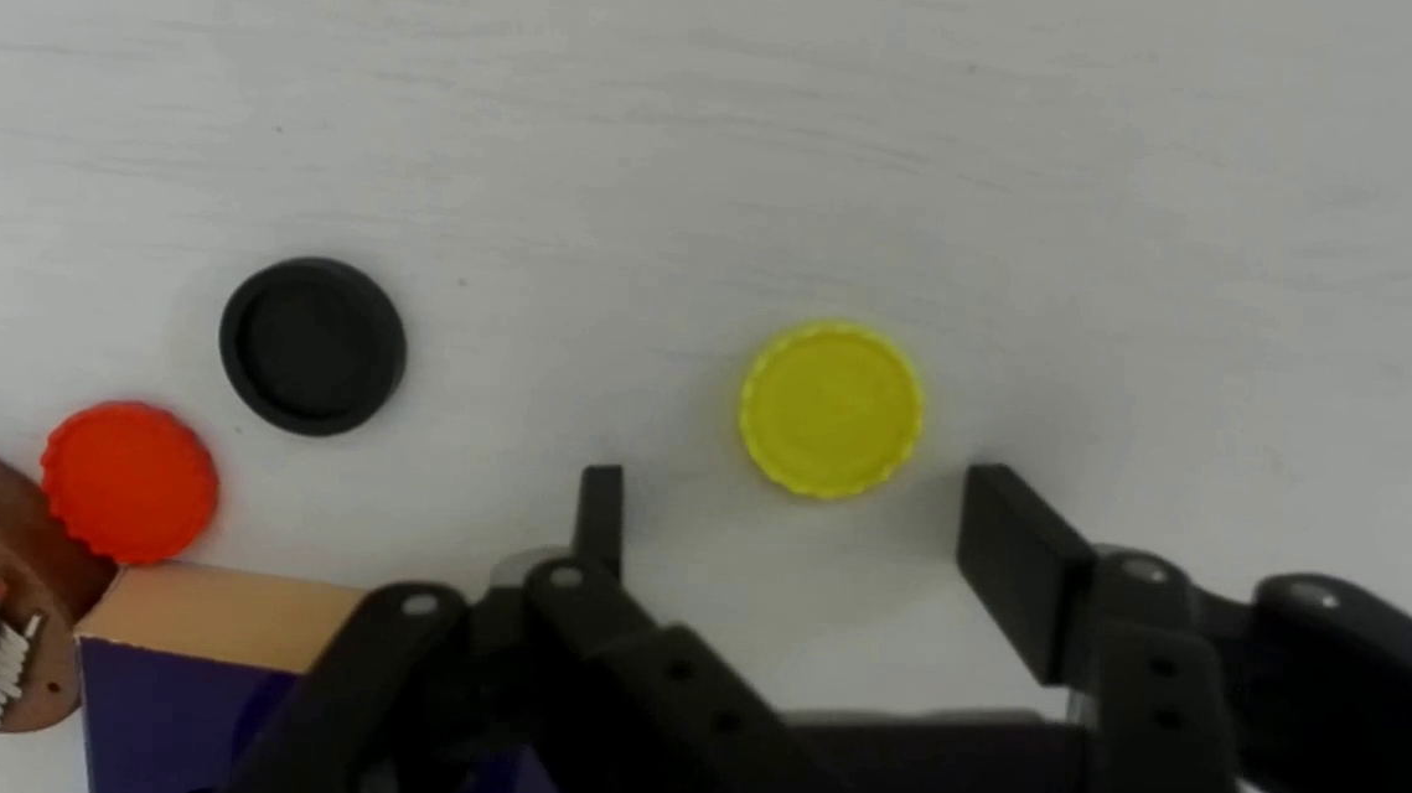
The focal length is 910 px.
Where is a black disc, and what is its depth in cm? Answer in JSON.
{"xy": [311, 325], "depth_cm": 16.2}
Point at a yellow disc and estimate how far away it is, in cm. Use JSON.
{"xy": [829, 403], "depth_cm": 16.1}
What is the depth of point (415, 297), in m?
0.164
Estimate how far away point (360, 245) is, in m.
0.162
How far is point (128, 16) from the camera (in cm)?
15.2
